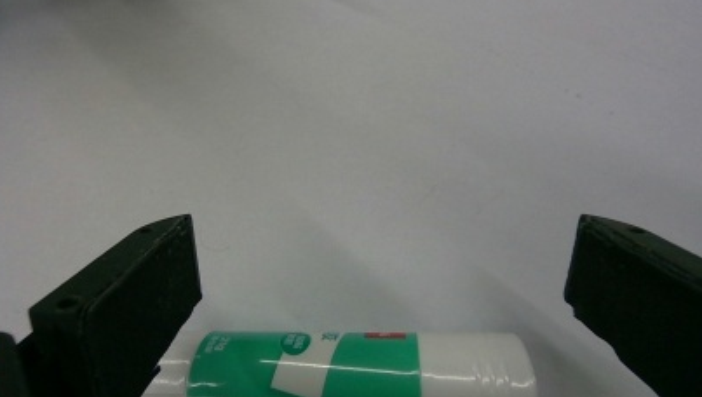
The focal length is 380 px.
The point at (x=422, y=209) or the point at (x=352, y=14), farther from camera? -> The point at (x=352, y=14)
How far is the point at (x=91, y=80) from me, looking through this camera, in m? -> 0.205 m
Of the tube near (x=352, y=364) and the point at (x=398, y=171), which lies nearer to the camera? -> The tube near (x=352, y=364)
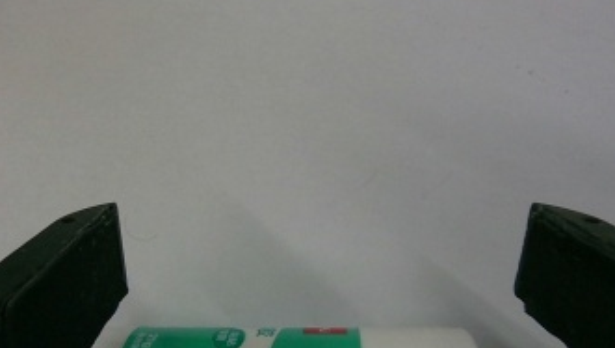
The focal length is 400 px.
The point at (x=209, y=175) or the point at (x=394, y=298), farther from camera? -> The point at (x=209, y=175)
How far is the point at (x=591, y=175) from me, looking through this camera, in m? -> 0.142 m
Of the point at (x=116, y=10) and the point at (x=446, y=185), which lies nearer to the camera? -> The point at (x=446, y=185)
